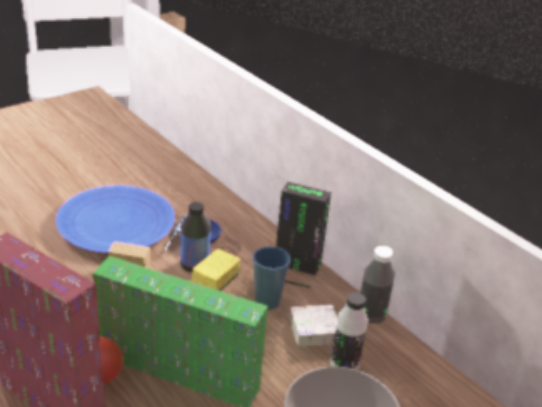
**Question:** Camera distance of the sponge at (217, 271)? Use meters.
**Answer:** Approx. 1.53 m

**Question:** Camera distance of the box at (44, 334)? Use meters.
**Answer:** Approx. 1.12 m

**Question:** Camera distance of pixel (147, 172)? Use meters.
**Answer:** Approx. 1.89 m

**Question:** Camera distance of the bottle at (351, 332)? Use meters.
**Answer:** Approx. 1.32 m

**Question:** Camera distance of pixel (24, 262)? Use meters.
**Answer:** Approx. 1.11 m

**Question:** Camera distance of pixel (162, 352)? Use meters.
**Answer:** Approx. 1.30 m

